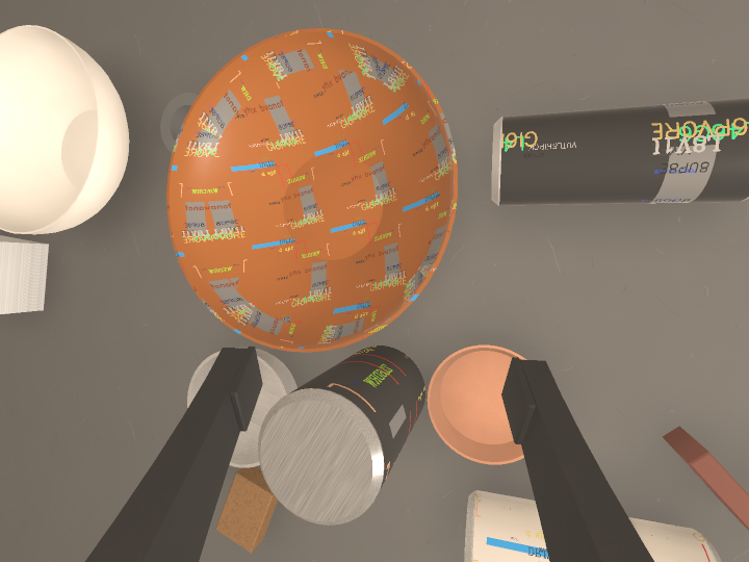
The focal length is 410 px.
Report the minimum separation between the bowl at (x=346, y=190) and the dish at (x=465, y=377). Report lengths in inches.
2.0 inches
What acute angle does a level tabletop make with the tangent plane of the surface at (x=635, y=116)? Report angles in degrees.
38°
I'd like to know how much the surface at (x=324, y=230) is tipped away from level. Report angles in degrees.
0°
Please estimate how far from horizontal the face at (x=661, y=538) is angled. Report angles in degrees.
74°
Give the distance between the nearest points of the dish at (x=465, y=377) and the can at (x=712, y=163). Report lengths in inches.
3.5 inches
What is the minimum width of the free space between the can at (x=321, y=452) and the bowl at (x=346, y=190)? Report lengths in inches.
0.4 inches
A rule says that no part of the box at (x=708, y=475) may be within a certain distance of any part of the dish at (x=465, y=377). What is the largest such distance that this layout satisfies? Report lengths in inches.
2.7 inches
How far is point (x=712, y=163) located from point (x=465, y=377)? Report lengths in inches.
7.2 inches
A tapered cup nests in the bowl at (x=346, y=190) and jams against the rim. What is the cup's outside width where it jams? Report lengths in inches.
7.8 inches
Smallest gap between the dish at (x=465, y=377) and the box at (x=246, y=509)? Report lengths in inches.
5.7 inches
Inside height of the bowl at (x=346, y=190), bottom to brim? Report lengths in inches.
2.3 inches
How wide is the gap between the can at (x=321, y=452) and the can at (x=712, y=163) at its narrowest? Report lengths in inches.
4.7 inches
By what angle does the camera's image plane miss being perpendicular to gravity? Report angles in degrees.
17°
